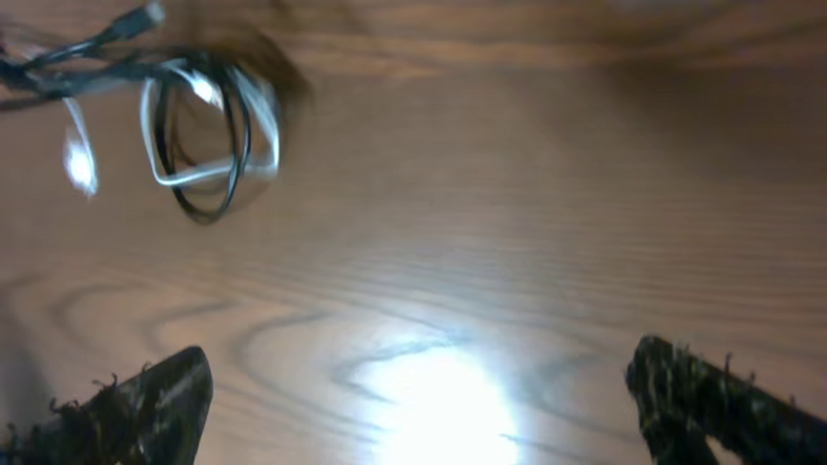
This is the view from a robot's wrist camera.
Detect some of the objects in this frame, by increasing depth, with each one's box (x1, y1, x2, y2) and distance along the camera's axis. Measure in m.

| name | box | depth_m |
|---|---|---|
| white cable | [140, 62, 280, 187] | 0.332 |
| white cable | [63, 98, 98, 196] | 0.392 |
| black cable | [0, 5, 252, 225] | 0.406 |

